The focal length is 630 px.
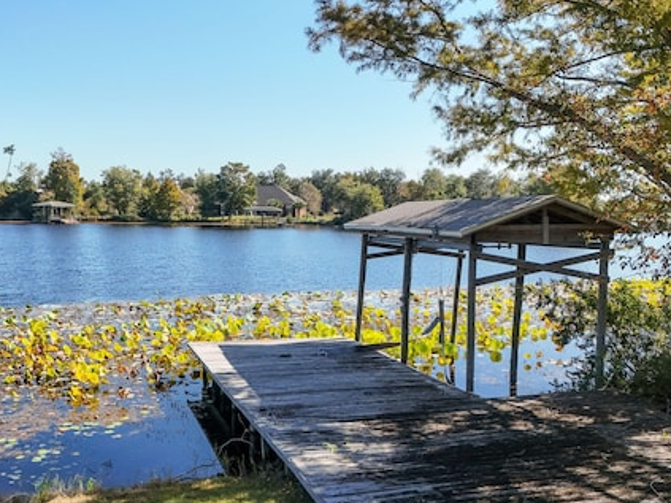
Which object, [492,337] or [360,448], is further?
[492,337]

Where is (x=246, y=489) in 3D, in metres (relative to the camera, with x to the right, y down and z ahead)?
(-0.78, 2.09, 5.53)

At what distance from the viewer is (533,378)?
11.9 m

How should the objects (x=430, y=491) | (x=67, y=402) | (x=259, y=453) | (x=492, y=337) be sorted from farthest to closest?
(x=492, y=337) > (x=67, y=402) > (x=259, y=453) > (x=430, y=491)

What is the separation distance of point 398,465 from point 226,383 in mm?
3611

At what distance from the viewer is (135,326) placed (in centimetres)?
1452

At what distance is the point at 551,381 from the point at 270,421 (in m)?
6.44

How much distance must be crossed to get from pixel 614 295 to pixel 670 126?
459 centimetres

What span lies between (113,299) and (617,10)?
62.3 feet

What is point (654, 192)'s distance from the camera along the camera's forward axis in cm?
719

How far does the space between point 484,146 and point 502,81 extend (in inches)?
35.1

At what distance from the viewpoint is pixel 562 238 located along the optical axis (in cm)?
857

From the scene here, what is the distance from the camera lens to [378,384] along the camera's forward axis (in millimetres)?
8467

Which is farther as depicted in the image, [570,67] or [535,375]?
[535,375]

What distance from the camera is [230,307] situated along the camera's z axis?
60.1 feet

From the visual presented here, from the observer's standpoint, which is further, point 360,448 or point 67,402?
point 67,402

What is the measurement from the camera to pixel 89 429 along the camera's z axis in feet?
29.0

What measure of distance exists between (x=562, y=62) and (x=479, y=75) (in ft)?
3.02

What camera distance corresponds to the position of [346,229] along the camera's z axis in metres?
11.6

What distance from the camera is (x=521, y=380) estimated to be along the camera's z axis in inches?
463

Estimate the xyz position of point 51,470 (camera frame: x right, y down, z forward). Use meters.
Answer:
(-3.40, 2.62, 7.42)

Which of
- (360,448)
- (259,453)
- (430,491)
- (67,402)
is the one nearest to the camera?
(430,491)

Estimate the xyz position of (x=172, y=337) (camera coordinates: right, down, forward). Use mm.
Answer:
(-3510, 1840, 13431)
